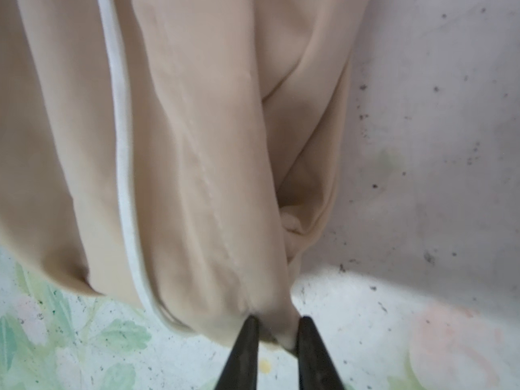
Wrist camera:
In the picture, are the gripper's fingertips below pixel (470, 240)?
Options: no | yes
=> yes
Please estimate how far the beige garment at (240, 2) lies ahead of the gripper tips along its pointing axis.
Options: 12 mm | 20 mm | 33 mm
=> 33 mm
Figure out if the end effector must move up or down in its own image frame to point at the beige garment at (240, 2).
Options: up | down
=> up
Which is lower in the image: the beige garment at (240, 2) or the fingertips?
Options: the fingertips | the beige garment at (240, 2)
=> the fingertips
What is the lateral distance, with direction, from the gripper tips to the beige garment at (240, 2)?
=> 10 mm left
